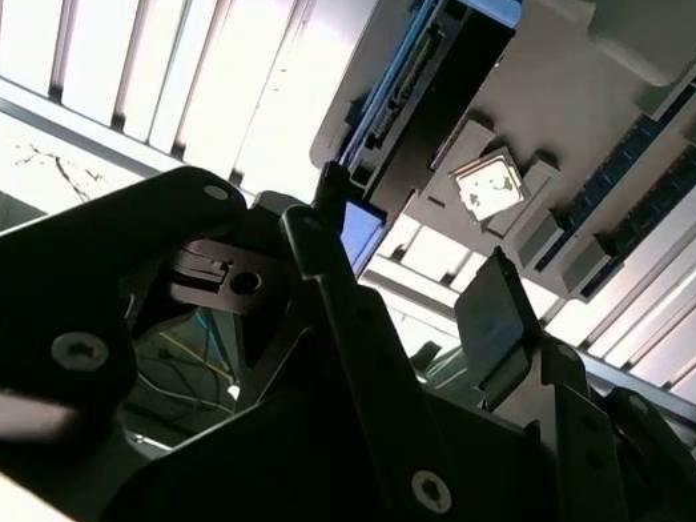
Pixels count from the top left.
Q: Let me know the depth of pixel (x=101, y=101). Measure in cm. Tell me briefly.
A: It's about 33.2 cm away.
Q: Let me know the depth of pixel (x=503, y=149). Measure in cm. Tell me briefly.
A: It's about 30.2 cm away.
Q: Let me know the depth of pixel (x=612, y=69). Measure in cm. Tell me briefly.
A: It's about 28.1 cm away.
